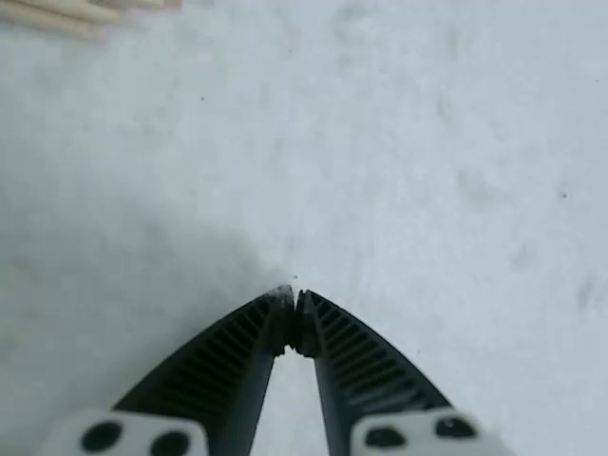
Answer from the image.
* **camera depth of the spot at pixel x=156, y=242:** 134 mm
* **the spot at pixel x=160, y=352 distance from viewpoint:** 135 mm
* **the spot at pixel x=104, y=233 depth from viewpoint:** 130 mm
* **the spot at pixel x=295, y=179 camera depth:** 149 mm
